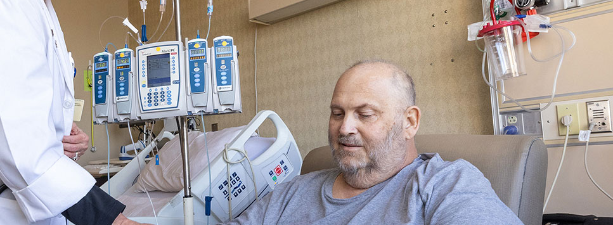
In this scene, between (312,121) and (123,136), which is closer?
(312,121)

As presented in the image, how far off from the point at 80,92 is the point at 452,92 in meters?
2.98

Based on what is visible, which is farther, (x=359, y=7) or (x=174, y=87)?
(x=359, y=7)

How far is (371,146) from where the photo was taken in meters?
1.54

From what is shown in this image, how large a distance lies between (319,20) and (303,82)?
358 mm

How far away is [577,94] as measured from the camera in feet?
7.86

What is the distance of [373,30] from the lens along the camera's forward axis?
3.12 metres

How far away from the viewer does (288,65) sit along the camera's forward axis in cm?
358

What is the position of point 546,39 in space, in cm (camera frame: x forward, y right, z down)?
(248, 90, -28)

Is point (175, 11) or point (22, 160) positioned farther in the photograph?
point (175, 11)

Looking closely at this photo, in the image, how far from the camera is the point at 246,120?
3845 mm

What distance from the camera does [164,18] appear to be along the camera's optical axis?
4.34 m

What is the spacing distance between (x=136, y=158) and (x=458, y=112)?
4.84 ft

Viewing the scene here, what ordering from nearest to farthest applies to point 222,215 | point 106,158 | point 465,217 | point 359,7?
1. point 465,217
2. point 222,215
3. point 359,7
4. point 106,158

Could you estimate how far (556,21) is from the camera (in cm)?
247

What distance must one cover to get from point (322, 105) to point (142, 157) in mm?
1047

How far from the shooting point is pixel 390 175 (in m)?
1.57

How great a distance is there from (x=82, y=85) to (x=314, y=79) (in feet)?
7.05

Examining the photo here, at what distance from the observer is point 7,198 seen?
1108mm

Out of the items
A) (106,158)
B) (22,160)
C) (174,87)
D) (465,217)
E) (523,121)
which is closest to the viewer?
(22,160)

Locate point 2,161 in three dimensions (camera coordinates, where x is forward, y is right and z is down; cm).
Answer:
(99, -52, 9)

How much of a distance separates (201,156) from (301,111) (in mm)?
1021

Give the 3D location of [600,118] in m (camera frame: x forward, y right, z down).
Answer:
(2.35, 1.02, 0.02)
